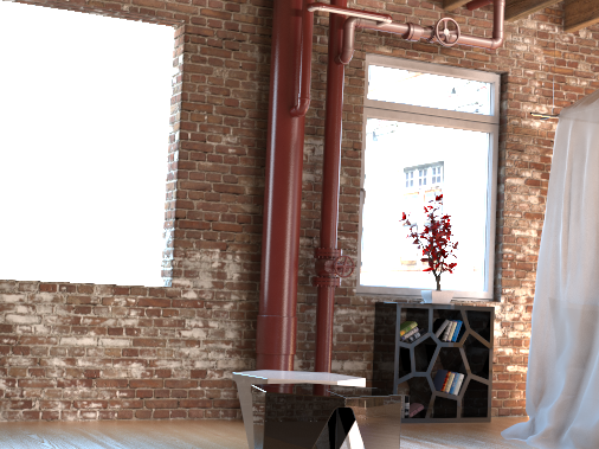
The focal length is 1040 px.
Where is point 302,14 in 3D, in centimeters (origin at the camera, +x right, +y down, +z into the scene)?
(1, -140, 699)

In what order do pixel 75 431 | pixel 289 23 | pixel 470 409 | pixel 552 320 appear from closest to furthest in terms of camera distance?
1. pixel 75 431
2. pixel 552 320
3. pixel 289 23
4. pixel 470 409

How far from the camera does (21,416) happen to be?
646 cm

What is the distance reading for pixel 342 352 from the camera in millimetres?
7511

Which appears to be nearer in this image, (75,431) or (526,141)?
(75,431)

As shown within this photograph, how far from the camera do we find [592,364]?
6365 millimetres

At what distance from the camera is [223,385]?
708 centimetres

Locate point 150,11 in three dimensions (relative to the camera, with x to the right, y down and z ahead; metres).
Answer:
(-1.00, -1.43, 6.97)

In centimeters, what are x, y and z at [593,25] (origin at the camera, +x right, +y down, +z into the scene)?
(241, -164, 870)

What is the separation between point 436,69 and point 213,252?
2.35 m

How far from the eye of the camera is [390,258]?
308 inches

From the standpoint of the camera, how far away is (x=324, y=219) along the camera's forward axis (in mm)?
7236

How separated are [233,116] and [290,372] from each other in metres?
2.69

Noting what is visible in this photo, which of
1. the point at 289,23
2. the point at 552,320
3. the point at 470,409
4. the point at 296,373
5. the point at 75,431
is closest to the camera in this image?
the point at 296,373

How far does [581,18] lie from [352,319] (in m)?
3.07

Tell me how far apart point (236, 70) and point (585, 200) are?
250 cm

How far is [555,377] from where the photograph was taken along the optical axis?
21.6 feet

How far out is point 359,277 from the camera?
7680 millimetres

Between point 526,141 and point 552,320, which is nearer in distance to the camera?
point 552,320

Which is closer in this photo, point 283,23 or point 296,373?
point 296,373

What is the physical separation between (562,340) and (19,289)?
11.2 feet

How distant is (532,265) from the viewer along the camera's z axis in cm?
830

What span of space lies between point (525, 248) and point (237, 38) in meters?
2.85
